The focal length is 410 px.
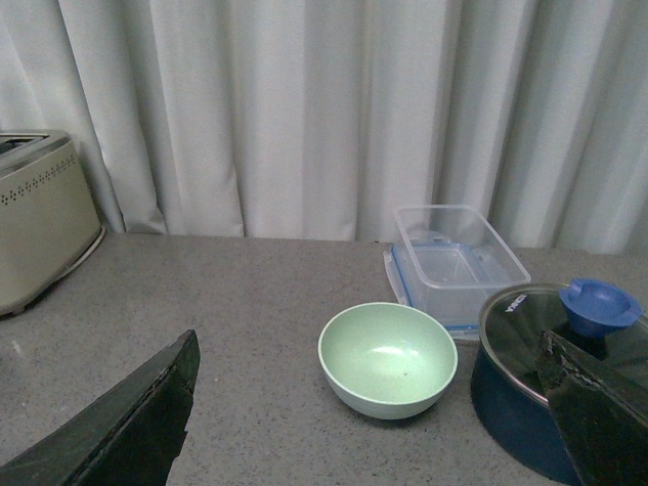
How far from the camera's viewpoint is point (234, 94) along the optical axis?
586 millimetres

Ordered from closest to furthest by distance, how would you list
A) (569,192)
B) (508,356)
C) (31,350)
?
(508,356) < (31,350) < (569,192)

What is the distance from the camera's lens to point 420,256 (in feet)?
2.11

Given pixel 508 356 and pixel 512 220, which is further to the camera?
pixel 512 220

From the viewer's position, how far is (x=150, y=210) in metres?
0.67

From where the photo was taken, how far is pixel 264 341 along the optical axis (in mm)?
478

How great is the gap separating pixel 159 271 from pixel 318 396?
33.4 cm

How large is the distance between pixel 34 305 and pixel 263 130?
1.293 feet

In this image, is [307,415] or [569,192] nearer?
[307,415]

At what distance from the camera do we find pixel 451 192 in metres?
0.66

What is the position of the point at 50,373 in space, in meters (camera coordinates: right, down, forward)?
(-0.298, 0.143, 0.440)

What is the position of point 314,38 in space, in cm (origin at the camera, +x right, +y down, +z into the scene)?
(-1.2, -26.3, 52.4)

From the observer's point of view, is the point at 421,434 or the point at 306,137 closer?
the point at 421,434

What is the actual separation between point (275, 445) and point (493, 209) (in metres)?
0.52

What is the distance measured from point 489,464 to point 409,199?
39.7 centimetres

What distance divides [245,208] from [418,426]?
0.44 m

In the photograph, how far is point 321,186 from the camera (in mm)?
634

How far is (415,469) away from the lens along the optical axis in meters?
0.34

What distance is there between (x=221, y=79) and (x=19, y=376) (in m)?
0.43

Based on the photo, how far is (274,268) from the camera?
614mm

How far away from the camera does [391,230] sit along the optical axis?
0.68m

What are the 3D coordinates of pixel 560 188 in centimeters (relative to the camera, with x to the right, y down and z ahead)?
(36.5, -8.4, 62.4)

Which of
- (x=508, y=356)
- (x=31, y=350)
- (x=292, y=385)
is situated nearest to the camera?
(x=508, y=356)
